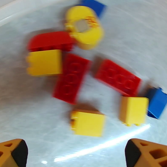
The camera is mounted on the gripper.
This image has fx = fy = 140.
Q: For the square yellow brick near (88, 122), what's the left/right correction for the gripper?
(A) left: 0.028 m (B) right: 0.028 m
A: B
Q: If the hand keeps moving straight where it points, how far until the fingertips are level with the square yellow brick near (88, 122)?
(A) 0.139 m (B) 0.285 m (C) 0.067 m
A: C
